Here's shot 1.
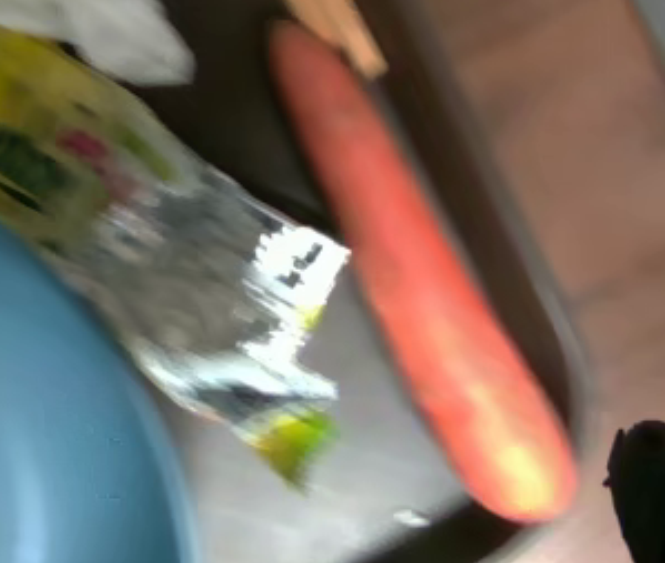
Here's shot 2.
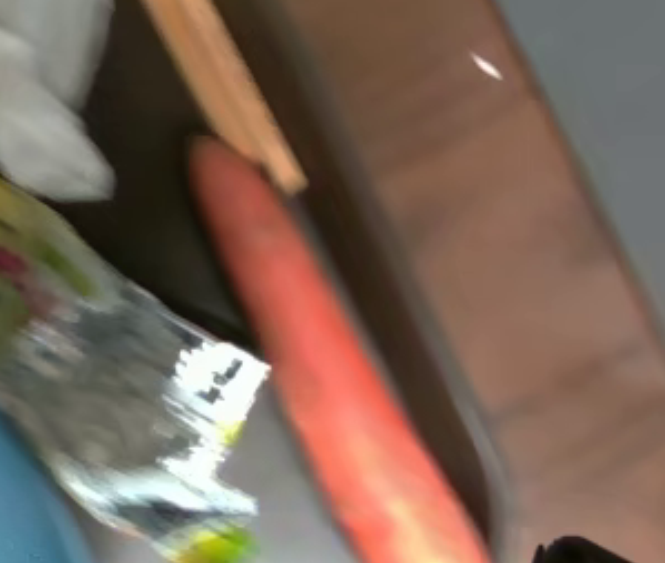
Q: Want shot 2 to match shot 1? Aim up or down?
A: down
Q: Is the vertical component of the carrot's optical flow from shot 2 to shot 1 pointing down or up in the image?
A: up
